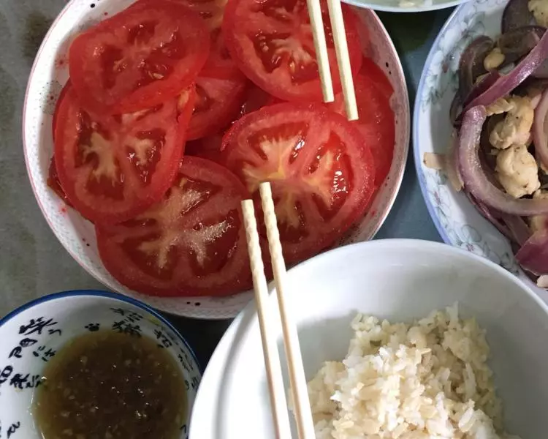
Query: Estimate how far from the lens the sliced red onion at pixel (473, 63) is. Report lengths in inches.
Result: 20.2 in
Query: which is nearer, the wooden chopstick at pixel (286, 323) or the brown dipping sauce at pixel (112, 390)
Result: the wooden chopstick
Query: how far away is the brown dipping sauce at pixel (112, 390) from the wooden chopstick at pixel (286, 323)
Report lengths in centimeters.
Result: 13.8 cm
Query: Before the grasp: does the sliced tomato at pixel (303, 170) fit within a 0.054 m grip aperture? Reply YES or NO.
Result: NO
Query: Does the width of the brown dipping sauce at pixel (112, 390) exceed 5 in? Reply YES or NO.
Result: NO
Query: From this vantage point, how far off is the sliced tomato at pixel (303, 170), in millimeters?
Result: 488 mm
